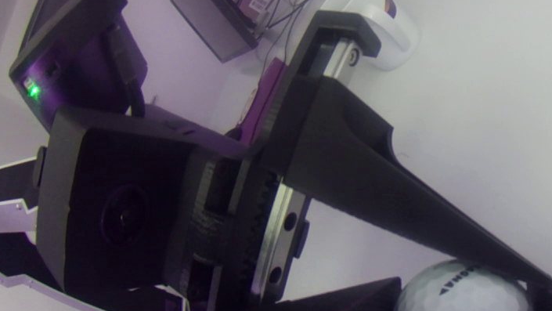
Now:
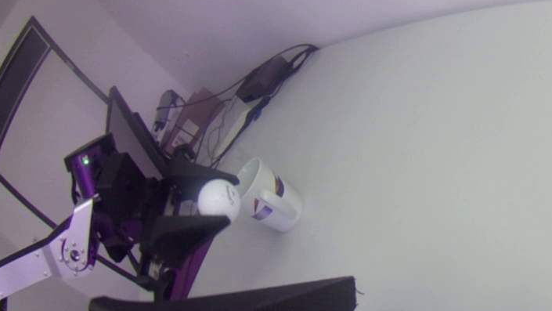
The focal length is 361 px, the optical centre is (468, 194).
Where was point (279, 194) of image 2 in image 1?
[390, 14]
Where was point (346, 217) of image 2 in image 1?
[491, 48]
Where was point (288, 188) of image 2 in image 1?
[401, 12]
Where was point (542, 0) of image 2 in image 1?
out of view
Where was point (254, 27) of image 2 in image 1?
out of view
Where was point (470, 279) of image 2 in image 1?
out of view
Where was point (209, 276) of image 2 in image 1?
hidden
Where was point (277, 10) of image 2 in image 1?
out of view
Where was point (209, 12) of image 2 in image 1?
out of view
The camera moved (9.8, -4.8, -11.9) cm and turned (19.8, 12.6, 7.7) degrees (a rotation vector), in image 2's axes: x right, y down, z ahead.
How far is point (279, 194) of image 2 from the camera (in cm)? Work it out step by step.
Match in image 1: (390, 14)
Lens distortion: too large to triangulate
Depth ≈ 45.6 cm
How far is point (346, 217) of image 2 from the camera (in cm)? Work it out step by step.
Match in image 1: (491, 48)
Lens distortion: too large to triangulate
Depth ≈ 44.7 cm
